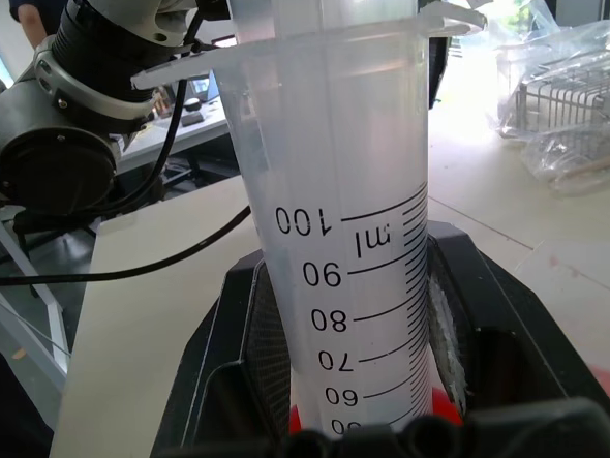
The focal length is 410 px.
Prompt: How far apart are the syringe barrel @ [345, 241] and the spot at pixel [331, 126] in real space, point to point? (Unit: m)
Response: 0.018 meters

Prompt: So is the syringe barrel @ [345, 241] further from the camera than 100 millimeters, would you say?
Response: No

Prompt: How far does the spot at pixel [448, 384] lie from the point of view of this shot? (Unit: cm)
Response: 7.2 centimeters

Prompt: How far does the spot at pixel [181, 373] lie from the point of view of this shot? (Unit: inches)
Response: 2.4 inches

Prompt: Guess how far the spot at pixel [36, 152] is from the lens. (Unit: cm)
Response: 21.5 centimeters

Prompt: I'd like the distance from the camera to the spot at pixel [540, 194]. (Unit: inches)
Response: 15.4 inches

